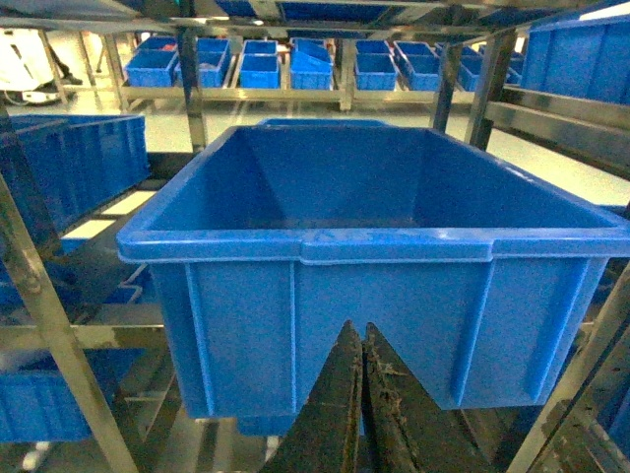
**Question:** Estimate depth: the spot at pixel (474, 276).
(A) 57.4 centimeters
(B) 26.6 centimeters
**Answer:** (B) 26.6 centimeters

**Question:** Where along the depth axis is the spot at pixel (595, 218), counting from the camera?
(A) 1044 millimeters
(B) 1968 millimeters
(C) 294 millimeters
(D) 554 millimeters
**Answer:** (C) 294 millimeters

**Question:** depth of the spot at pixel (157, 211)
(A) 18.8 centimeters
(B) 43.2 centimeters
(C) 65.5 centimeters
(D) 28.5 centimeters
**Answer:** (D) 28.5 centimeters

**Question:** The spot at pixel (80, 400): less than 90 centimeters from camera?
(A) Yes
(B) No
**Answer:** (A) Yes

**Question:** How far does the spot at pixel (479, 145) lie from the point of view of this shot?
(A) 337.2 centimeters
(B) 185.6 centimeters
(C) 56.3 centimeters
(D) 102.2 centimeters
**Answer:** (D) 102.2 centimeters

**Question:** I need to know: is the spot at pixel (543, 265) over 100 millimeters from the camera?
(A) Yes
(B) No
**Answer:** (A) Yes

